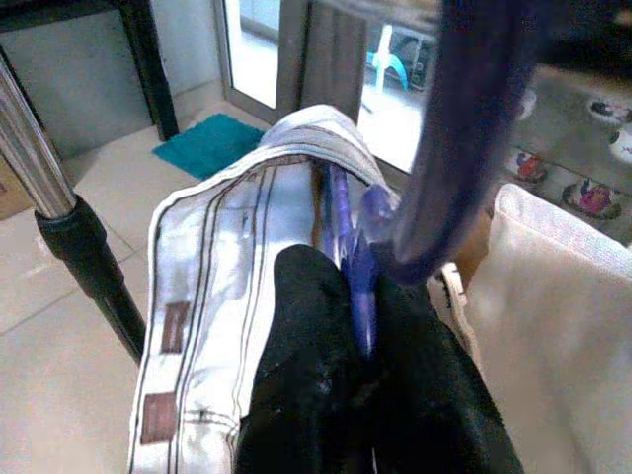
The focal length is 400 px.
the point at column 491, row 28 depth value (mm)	57
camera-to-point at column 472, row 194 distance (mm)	63
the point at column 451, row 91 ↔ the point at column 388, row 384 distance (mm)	46
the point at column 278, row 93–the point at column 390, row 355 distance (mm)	1112
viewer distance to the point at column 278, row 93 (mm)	1094
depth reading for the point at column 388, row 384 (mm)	62
